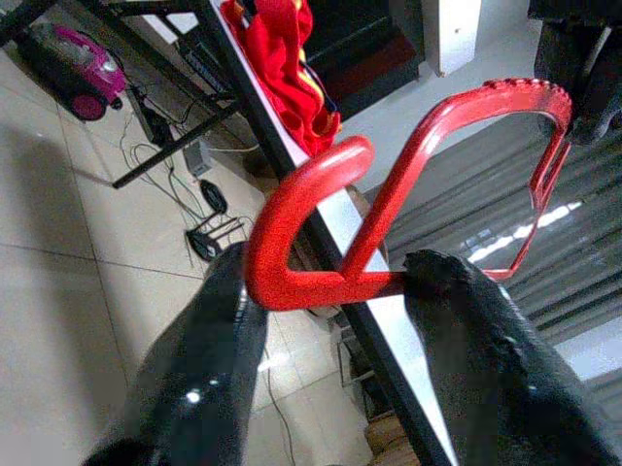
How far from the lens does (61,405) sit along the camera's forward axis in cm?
83.6

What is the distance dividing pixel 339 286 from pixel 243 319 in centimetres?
1.9

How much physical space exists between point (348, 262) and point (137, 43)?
3.326 ft

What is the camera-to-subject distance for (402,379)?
1.498 ft

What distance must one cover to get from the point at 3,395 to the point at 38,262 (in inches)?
13.46

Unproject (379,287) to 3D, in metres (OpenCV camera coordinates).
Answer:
(0.015, 0.013, 0.086)

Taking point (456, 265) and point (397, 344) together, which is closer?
point (456, 265)

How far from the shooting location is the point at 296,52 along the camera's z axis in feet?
2.190

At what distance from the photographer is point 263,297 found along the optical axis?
6.3 centimetres

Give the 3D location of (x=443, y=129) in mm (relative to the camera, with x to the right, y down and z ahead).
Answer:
(24, -18, 71)

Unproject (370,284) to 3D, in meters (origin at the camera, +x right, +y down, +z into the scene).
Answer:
(0.012, 0.012, 0.083)

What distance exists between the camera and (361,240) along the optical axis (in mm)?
74

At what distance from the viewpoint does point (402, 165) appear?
7.2cm

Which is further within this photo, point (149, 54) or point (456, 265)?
point (149, 54)

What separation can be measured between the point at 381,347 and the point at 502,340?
428 mm

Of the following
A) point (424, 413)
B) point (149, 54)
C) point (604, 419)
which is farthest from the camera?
point (149, 54)

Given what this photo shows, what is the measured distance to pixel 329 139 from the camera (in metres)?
0.811

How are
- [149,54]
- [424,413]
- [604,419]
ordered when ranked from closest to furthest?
[604,419]
[424,413]
[149,54]

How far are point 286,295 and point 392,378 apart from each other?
440 millimetres

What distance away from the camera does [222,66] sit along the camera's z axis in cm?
62.5

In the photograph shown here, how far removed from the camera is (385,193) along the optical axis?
7.3 centimetres

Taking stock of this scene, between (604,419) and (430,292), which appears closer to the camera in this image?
(604,419)
